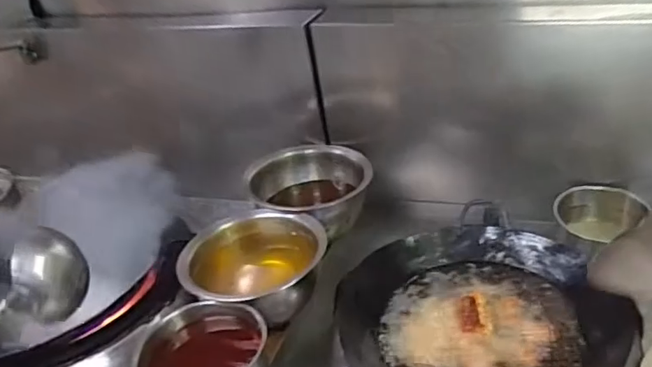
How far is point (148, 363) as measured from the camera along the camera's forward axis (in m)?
0.866

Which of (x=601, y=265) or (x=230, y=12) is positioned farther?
(x=230, y=12)

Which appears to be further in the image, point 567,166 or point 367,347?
point 567,166

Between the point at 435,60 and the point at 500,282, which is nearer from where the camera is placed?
the point at 500,282

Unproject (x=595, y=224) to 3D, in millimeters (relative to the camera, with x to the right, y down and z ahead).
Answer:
(606, 90, 1099)

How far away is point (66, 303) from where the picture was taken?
2.667 ft

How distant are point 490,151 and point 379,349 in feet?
2.428

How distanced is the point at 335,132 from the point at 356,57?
18.7 centimetres

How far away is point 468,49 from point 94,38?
100.3cm

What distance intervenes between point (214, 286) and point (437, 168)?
67.0 centimetres

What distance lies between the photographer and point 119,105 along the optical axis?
1566mm

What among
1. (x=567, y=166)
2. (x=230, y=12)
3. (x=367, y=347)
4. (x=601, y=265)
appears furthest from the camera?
(x=230, y=12)

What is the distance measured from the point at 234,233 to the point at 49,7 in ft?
3.250

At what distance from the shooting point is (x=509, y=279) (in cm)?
89.1

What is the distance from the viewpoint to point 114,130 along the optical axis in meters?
1.562

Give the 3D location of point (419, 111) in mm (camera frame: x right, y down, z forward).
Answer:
(248, -187, 1354)

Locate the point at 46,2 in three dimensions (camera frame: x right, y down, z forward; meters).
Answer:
(-0.751, -0.491, 1.582)

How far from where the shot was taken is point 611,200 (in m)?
1.089

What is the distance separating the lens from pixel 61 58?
4.945 feet

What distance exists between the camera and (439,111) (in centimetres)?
135.4

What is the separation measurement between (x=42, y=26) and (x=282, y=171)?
2.535 feet

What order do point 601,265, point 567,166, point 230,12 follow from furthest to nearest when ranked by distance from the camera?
point 230,12 → point 567,166 → point 601,265

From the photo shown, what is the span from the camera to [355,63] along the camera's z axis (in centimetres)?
128.1
